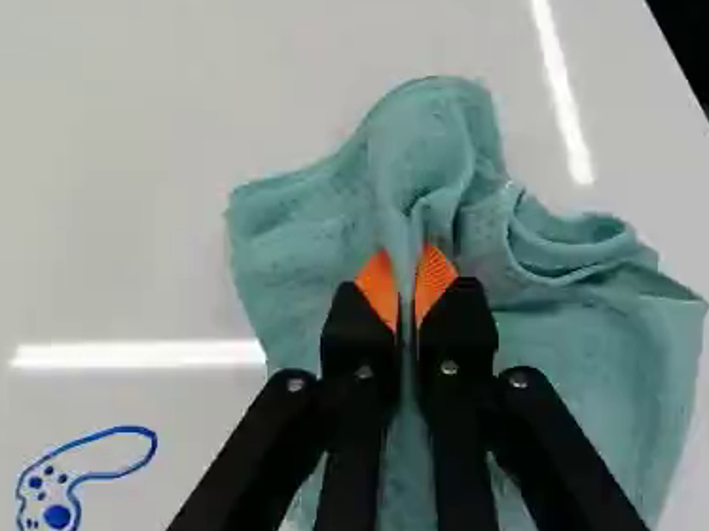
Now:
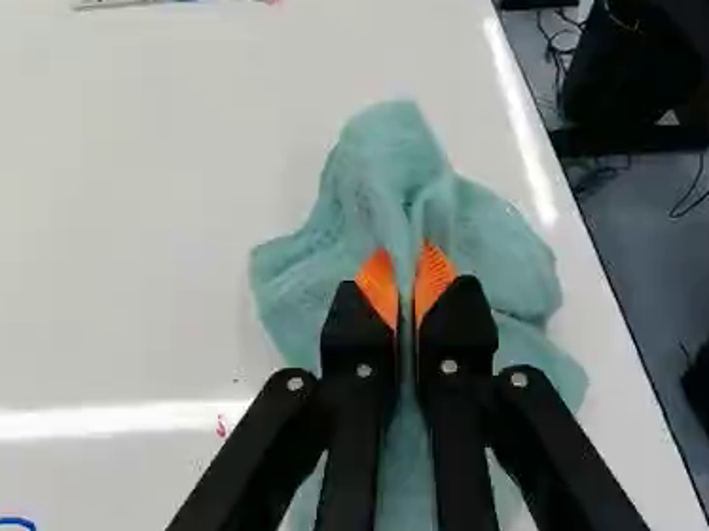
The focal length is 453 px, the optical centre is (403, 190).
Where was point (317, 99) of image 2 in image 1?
[412, 9]
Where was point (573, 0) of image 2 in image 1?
out of view
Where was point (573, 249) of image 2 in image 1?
out of view
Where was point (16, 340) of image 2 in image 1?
[118, 247]
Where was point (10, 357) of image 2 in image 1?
[113, 264]
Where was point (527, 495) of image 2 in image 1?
on the gripper
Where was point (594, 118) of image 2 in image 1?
hidden
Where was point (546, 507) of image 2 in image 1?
on the gripper
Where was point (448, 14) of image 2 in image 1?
out of view
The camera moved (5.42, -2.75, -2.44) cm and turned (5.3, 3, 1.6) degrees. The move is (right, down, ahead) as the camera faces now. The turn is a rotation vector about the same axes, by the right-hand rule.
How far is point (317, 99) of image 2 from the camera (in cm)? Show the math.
In image 1: (412, 9)
Lens distortion: small
With the camera's turn undone = (412, 9) rotated by (-5.3, -3, -1.6) degrees = (384, 56)
Shift in x = 384 - 317 = 67 px
Pixels from centre = 384 - 403 = -19 px
Depth = (focal length · move right - pixels from centre · move ahead) / shift = (453 · 5.42 - (-19) · (-2.44)) / 67 = (2455.26 - 46.36) / 67 = 2408.9 / 67 = 36.0 cm
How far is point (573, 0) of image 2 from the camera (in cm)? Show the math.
In image 1: out of view, so can't triangulate
Depth by eye ≈ 183.4 cm
